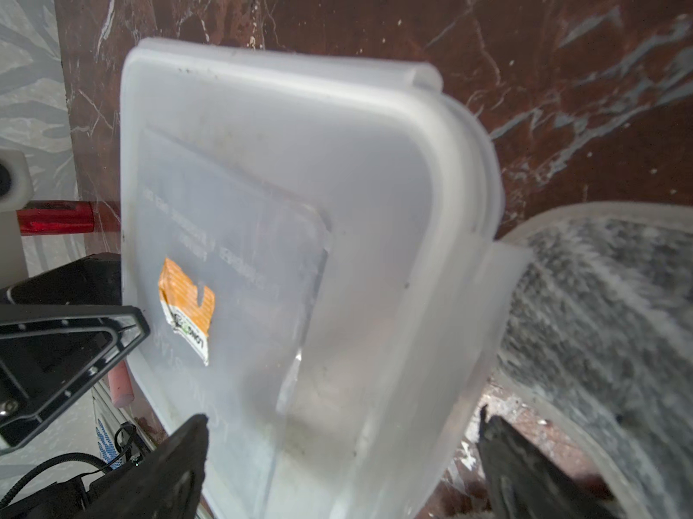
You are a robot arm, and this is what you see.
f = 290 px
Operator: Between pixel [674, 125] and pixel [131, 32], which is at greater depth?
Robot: pixel [131, 32]
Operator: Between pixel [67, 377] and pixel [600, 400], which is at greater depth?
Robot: pixel [67, 377]
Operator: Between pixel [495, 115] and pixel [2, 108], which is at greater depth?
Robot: pixel [2, 108]
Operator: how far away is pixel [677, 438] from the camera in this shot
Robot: 8.6 cm
